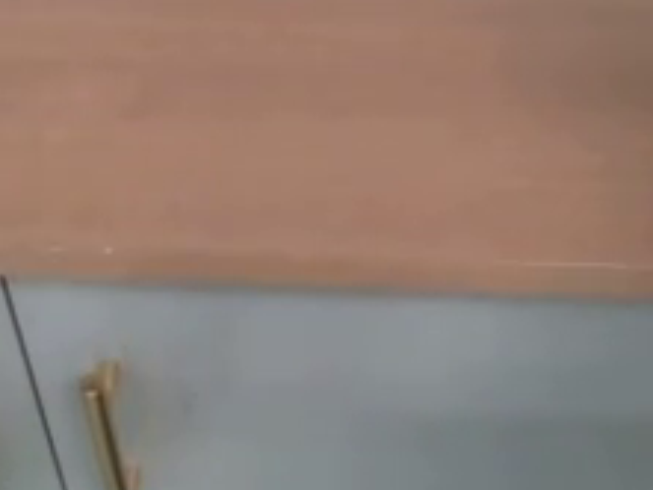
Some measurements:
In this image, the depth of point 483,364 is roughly thirty-nine centimetres.
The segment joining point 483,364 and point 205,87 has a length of seventeen centimetres.
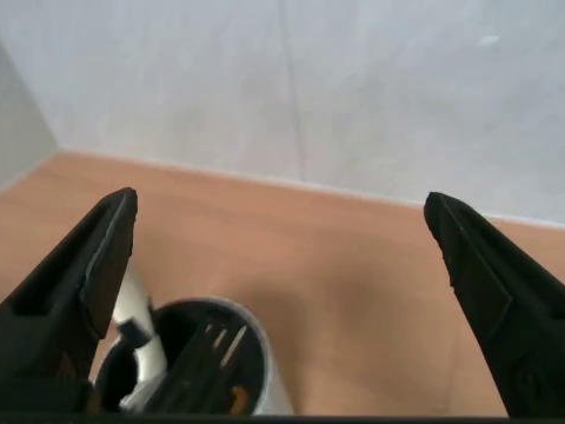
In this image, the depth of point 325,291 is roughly sixty centimetres.
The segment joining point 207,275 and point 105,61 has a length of fifty-two centimetres.
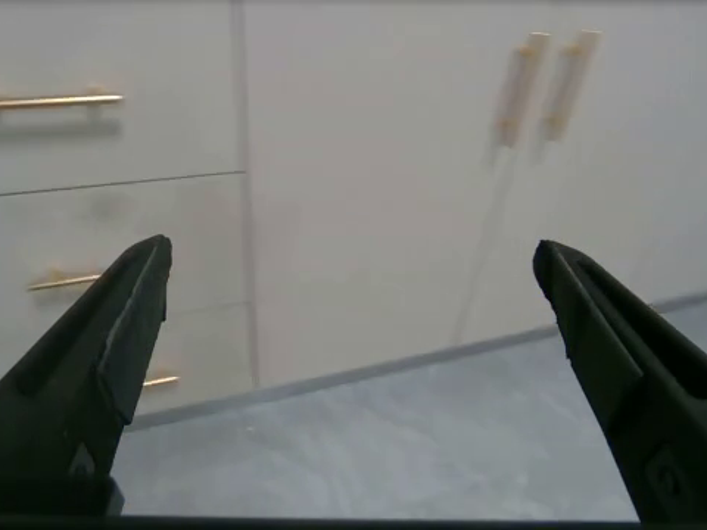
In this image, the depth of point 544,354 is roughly one hundred twenty-two centimetres.
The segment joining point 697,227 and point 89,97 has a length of one hundred nineteen centimetres.
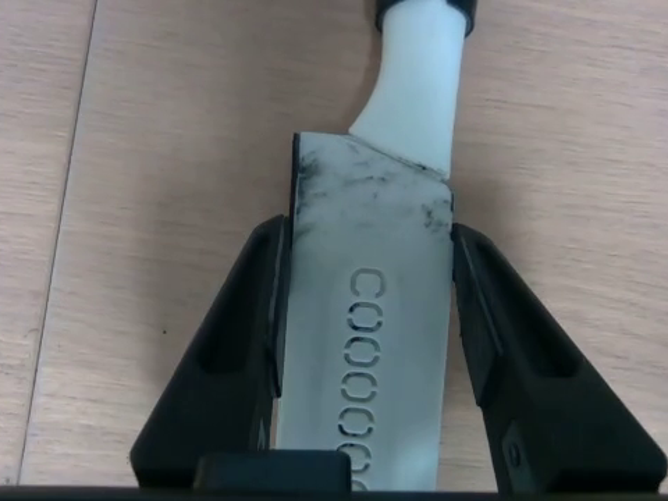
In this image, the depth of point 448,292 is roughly thirteen centimetres.
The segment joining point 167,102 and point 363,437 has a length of eleven centimetres.
